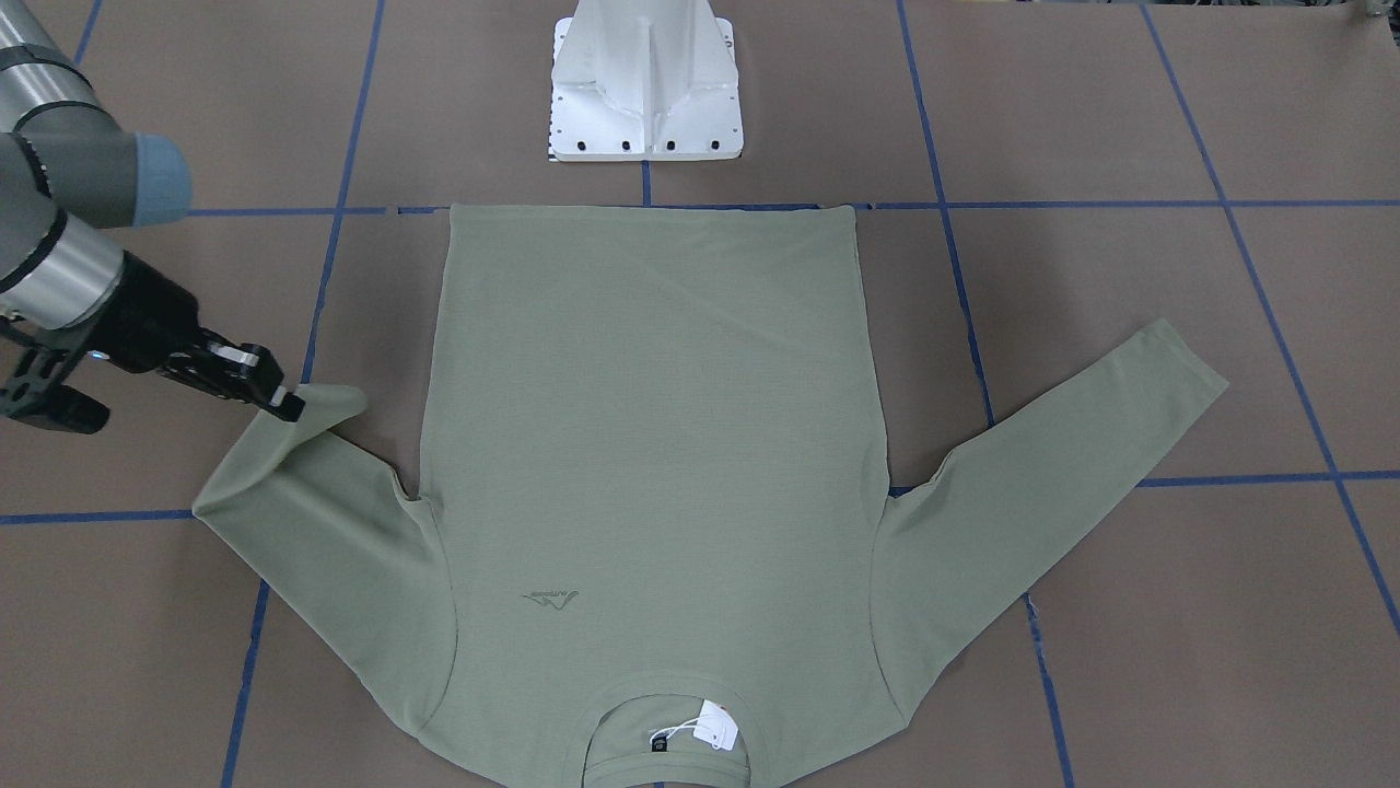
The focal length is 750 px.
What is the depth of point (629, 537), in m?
0.812
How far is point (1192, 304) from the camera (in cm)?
97.4
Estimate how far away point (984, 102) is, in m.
1.115
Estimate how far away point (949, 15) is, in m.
1.186
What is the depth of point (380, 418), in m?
0.858
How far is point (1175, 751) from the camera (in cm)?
75.1
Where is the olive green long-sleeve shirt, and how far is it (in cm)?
(663, 533), 81.0 cm
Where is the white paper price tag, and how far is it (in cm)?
(715, 727), 73.7 cm
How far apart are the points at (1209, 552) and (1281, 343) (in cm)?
32.0
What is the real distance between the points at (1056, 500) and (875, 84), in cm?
65.5
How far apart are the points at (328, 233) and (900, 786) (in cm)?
91.9
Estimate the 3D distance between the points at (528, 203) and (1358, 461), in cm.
106.3
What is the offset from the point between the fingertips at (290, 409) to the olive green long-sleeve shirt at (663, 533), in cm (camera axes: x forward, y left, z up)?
12.1, -33.4, -13.4
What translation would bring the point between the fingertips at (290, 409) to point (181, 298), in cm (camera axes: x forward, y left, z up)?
-11.4, 2.1, 8.6
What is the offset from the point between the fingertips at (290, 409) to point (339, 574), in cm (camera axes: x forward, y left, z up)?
9.5, 0.1, -17.2
